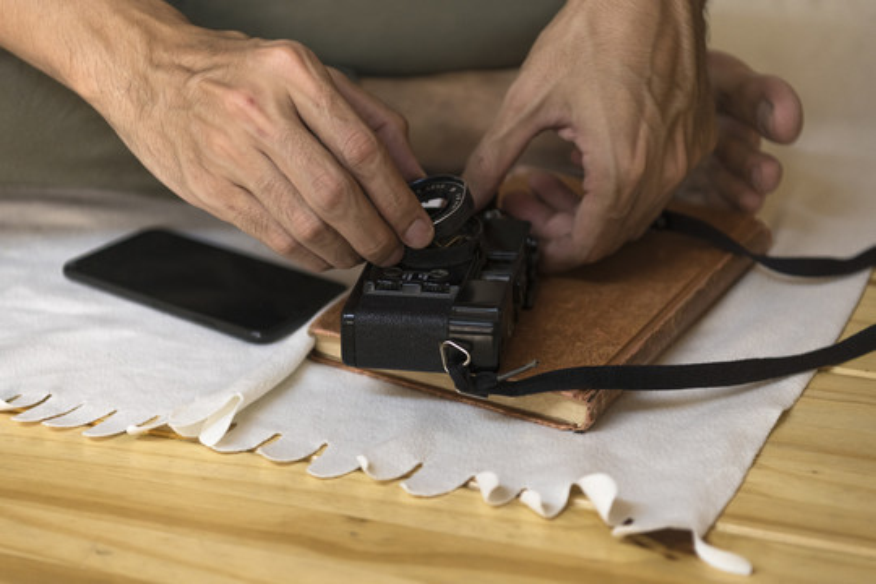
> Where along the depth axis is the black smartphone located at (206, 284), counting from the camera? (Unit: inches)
29.1
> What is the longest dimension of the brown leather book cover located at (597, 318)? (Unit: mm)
202
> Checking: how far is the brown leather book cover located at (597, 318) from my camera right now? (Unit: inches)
27.2
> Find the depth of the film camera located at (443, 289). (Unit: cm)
64.4
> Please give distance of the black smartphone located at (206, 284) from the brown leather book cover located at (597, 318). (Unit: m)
0.179
